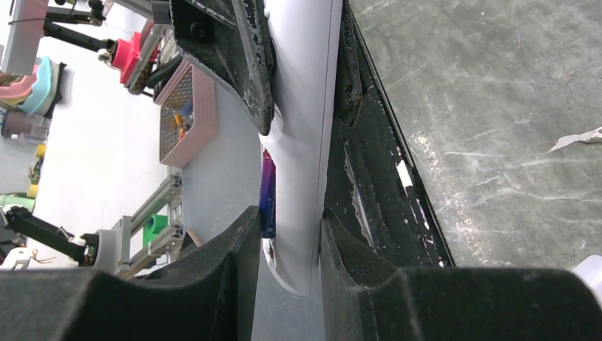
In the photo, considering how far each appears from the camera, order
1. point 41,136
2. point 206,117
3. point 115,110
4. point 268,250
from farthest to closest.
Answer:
point 115,110 → point 41,136 → point 206,117 → point 268,250

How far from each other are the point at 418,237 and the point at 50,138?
2861 millimetres

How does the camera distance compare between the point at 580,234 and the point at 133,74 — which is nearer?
the point at 580,234

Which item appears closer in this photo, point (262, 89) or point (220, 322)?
point (220, 322)

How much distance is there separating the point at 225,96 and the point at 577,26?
0.56 metres

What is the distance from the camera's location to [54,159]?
2306 mm

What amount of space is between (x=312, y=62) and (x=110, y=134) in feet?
9.94

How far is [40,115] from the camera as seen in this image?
2.45 metres

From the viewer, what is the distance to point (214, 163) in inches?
25.07

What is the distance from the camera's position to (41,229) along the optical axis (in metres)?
0.79

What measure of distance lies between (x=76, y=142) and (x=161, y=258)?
2.24 m

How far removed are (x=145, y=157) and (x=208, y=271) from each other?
2988mm

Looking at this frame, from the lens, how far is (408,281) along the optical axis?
32mm

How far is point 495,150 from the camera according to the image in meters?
0.27

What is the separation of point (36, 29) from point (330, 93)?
959mm

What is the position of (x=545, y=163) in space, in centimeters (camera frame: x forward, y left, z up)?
(24.4, -18.9, 0.5)

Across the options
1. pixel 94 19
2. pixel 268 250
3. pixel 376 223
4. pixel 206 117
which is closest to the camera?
pixel 268 250

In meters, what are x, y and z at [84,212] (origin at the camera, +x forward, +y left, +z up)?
(2.247, 1.522, -0.296)

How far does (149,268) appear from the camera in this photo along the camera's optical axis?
2.634 ft

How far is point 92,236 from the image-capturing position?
830 mm

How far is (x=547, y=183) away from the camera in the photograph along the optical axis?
24.1 cm

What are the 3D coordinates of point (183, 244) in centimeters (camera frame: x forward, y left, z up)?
(63.6, 23.4, -14.7)
